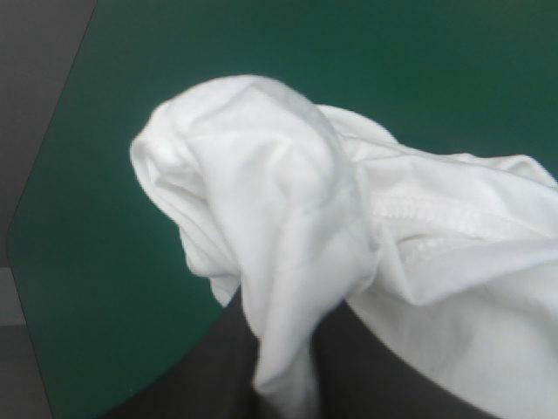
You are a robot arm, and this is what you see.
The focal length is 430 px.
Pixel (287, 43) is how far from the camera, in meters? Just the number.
0.281
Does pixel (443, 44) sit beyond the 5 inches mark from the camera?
yes
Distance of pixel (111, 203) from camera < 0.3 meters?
no
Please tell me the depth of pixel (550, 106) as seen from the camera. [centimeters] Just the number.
17.4
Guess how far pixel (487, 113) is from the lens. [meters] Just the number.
0.189
